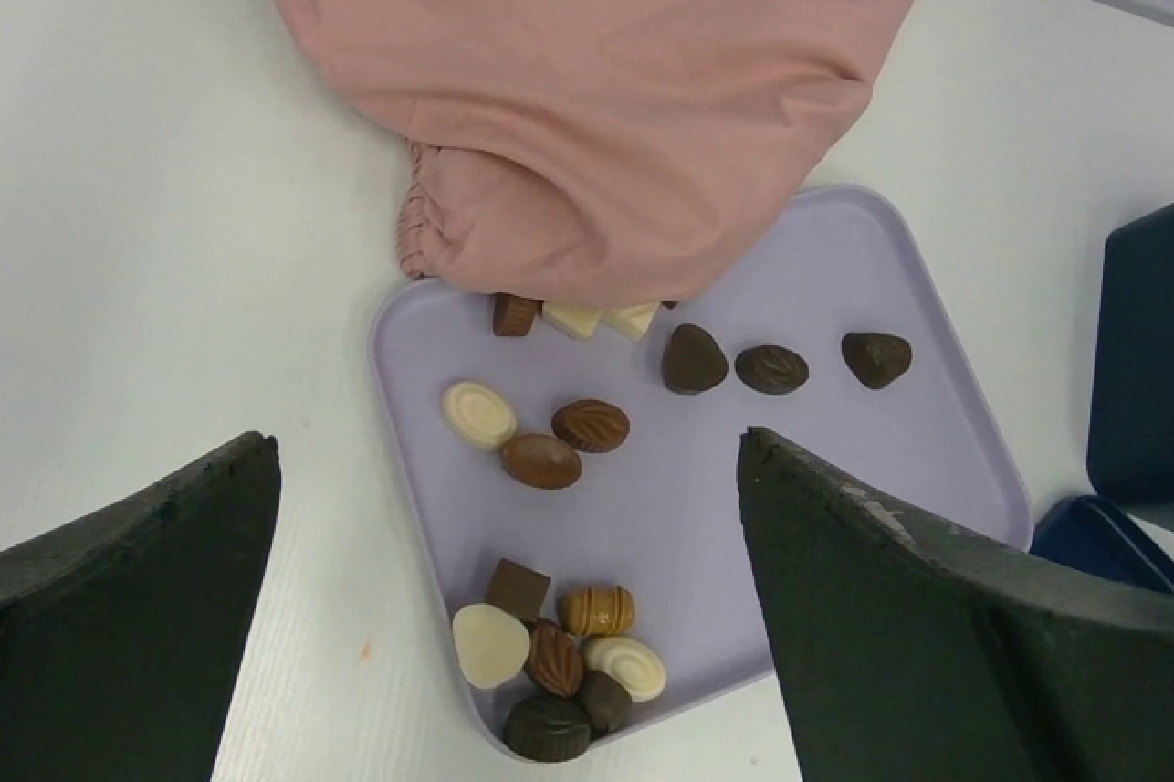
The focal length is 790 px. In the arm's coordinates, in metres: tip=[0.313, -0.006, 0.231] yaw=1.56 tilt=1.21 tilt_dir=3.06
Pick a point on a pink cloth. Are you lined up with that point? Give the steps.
Pink cloth: at (614, 59)
Where the gripper would land if lowered vertically: (424, 539)
Offset right in the image ≈ 0.085 m
Offset up in the image ≈ 0.233 m
Image right, in the arm's axes = (cos(yaw), sin(yaw)) = (cos(1.56), sin(1.56)) = (0.011, 1.000)
Image up, in the arm's axes = (-sin(yaw), cos(yaw)) = (-1.000, 0.011)
Move = offset right × image right + offset up × image up = 0.085 × (0.011, 1.000) + 0.233 × (-1.000, 0.011) = (-0.232, 0.088) m
New position = tip + move = (0.313, -0.006) + (-0.232, 0.088) = (0.081, 0.082) m
Distance to move = √((-0.232)² + 0.088²) = 0.248 m
Lined up (within 0.02 m)? 0.248 ≥ 0.02, so no
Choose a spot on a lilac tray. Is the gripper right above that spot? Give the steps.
Lilac tray: at (641, 527)
Where the gripper would land if lowered vertically: (424, 539)
Offset right in the image ≈ 0.102 m
Offset up in the image ≈ 0.007 m
Image right, in the arm's axes = (cos(yaw), sin(yaw)) = (cos(1.56), sin(1.56)) = (0.011, 1.000)
Image up, in the arm's axes = (-sin(yaw), cos(yaw)) = (-1.000, 0.011)
Move = offset right × image right + offset up × image up = 0.102 × (0.011, 1.000) + 0.007 × (-1.000, 0.011) = (-0.006, 0.102) m
New position = tip + move = (0.313, -0.006) + (-0.006, 0.102) = (0.307, 0.096) m
Distance to move = √((-0.006)² + 0.102²) = 0.102 m
Lined up (within 0.02 m)? 0.102 ≥ 0.02, so no
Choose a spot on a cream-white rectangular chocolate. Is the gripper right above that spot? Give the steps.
Cream-white rectangular chocolate: at (576, 320)
Where the gripper would land if lowered vertically: (424, 539)
Offset right in the image ≈ 0.068 m
Offset up in the image ≈ 0.102 m
Image right, in the arm's axes = (cos(yaw), sin(yaw)) = (cos(1.56), sin(1.56)) = (0.011, 1.000)
Image up, in the arm's axes = (-sin(yaw), cos(yaw)) = (-1.000, 0.011)
Move = offset right × image right + offset up × image up = 0.068 × (0.011, 1.000) + 0.102 × (-1.000, 0.011) = (-0.101, 0.069) m
New position = tip + move = (0.313, -0.006) + (-0.101, 0.069) = (0.212, 0.063) m
Distance to move = √((-0.101)² + 0.069²) = 0.122 m
Lined up (within 0.02 m)? 0.122 ≥ 0.02, so no
